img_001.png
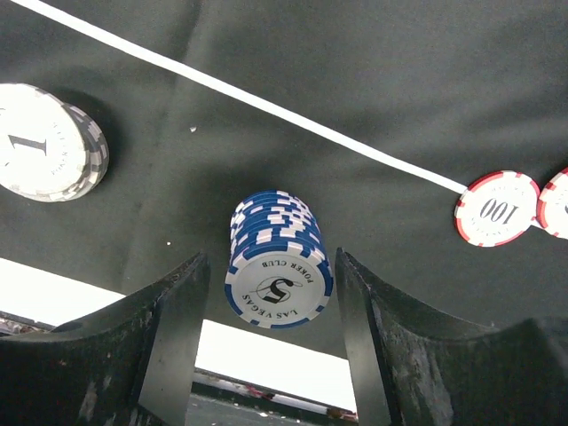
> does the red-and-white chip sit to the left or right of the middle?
Right.
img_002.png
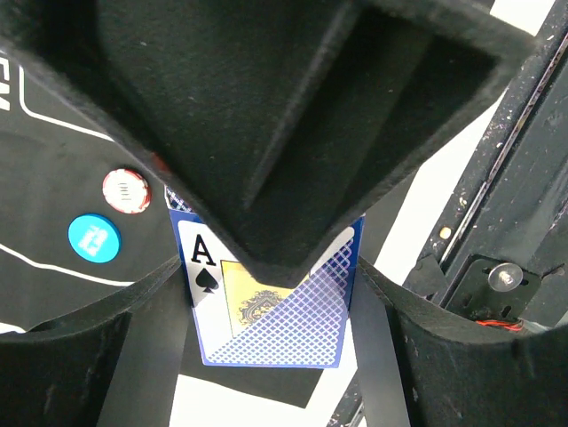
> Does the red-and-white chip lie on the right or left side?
Left.
